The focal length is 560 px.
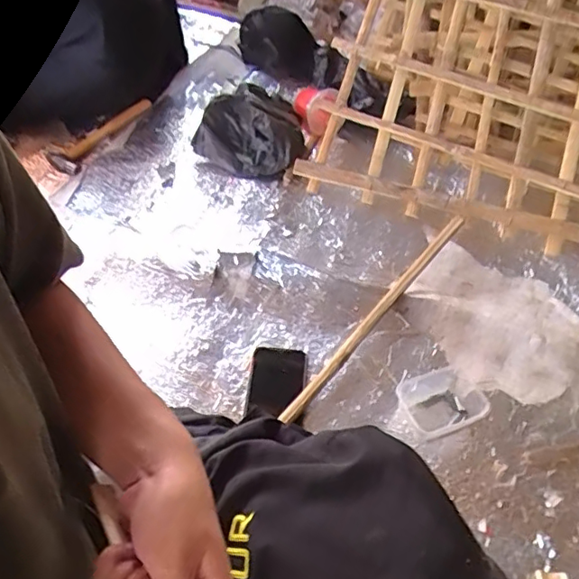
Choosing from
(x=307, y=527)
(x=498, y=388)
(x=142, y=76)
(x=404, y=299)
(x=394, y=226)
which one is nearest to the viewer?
(x=307, y=527)

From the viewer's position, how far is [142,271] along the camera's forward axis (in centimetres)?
89.4

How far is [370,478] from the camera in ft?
1.568

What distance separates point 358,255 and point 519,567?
1.697 ft

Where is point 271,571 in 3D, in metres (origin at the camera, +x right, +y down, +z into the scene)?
(-0.013, 0.214, 0.426)

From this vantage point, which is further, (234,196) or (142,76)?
(142,76)

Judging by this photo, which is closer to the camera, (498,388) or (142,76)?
(498,388)

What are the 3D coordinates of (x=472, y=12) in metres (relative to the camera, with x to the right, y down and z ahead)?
(0.364, -0.553, 1.118)

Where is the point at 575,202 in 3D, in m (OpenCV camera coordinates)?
(0.528, -0.160, 1.034)

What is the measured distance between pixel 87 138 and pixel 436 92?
27.27 inches

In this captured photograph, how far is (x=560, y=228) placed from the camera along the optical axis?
0.961 m

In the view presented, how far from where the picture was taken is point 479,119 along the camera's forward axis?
107.5 cm

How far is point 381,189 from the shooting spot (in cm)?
102.6

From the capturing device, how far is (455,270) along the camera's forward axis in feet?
3.109

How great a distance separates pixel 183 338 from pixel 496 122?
0.727m

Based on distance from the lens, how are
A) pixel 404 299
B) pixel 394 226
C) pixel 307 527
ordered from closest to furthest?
1. pixel 307 527
2. pixel 404 299
3. pixel 394 226

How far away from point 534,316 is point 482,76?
0.458 meters

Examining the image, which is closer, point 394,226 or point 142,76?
point 394,226

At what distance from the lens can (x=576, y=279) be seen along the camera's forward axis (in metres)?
0.918

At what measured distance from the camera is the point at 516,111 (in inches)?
40.68

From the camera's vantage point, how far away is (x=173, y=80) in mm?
1280

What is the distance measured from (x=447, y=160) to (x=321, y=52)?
40.4 centimetres

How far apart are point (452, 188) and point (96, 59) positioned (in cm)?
72.4
